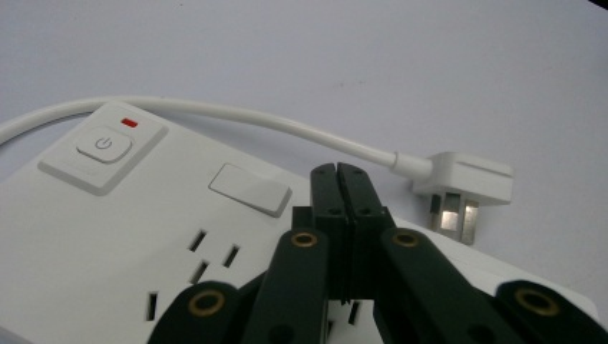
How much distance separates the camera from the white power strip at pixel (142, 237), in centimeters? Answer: 10.3 cm
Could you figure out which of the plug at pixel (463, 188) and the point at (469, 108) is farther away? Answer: The point at (469, 108)
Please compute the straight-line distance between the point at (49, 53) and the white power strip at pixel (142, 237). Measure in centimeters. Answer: 15.6 cm
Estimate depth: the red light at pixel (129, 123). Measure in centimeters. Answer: 12.8 cm
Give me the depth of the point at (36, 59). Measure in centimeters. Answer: 17.9 cm
